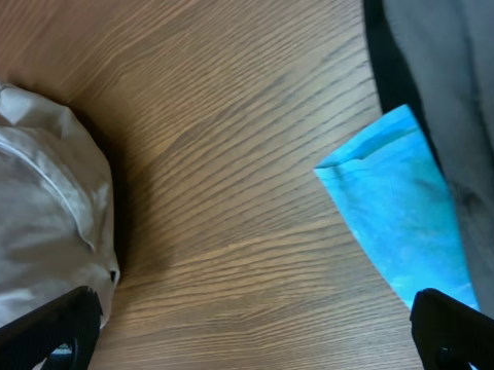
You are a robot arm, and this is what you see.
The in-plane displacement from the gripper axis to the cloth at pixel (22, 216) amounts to 7.3 inches to the left and 2.4 inches down.
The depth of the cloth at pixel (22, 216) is 10.3 inches.
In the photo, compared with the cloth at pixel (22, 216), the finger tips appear lower.
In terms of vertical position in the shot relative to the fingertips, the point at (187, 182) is further up.
